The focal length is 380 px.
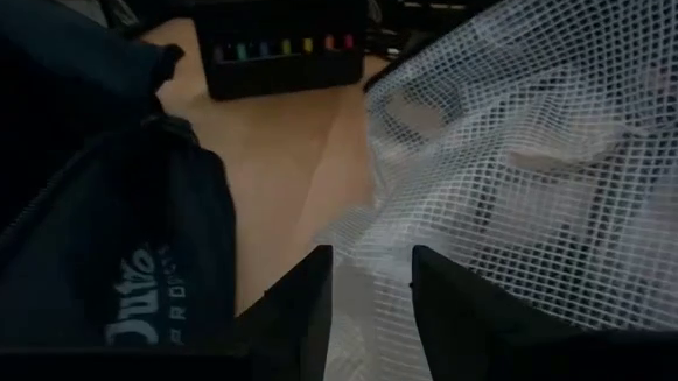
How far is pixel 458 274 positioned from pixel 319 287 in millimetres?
30

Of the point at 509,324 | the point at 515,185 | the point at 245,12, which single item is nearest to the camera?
the point at 509,324

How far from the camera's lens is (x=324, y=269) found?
0.279 ft

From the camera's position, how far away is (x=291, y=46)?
1.317 ft

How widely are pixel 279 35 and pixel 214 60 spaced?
72mm

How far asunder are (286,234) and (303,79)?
230 millimetres

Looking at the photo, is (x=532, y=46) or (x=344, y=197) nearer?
(x=532, y=46)

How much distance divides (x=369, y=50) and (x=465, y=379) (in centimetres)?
51.3

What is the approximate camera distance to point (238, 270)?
234mm

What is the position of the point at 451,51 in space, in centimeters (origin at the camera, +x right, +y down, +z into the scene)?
(5.8, -7.2, 19.7)

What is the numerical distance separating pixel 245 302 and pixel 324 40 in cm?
30.0

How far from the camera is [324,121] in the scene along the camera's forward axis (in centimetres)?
38.3

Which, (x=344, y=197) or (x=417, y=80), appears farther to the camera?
(x=344, y=197)

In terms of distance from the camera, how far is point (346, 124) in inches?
14.92

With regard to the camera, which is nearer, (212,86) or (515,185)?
(515,185)

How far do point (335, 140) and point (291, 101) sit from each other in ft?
0.308

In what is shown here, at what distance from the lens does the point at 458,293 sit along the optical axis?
7.2 centimetres

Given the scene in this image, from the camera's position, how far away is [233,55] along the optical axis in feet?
1.268

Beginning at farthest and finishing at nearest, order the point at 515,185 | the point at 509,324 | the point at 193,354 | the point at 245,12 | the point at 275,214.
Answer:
the point at 245,12
the point at 275,214
the point at 515,185
the point at 509,324
the point at 193,354

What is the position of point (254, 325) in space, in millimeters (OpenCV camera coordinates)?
(-13, 22, 60)

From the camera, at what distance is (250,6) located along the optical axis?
0.363m

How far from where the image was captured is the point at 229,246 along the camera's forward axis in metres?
0.234

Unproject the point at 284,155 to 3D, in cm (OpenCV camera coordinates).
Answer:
(-4.9, -3.1, 33.5)
